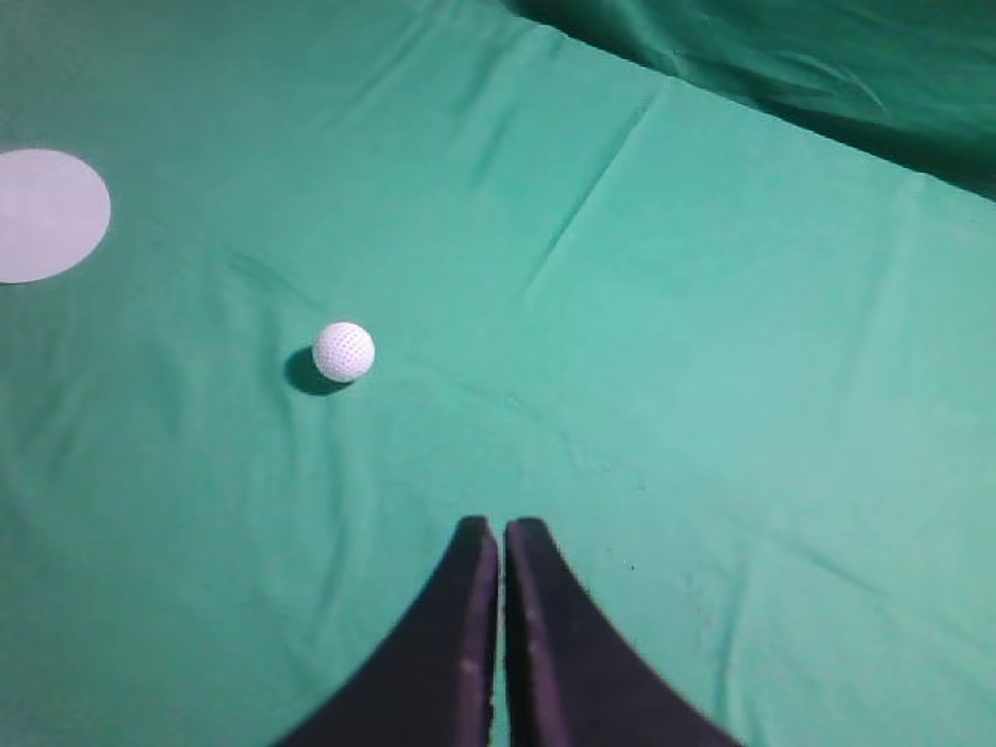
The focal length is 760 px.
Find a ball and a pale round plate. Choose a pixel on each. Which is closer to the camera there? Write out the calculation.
Ball: pixel (344, 350), depth ≈ 50.4 cm
Pale round plate: pixel (53, 198), depth ≈ 61.0 cm
Depths: 50.4 < 61.0
Answer: ball
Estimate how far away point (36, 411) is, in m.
0.520
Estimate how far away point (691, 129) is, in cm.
66.4
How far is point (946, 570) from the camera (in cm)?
46.5
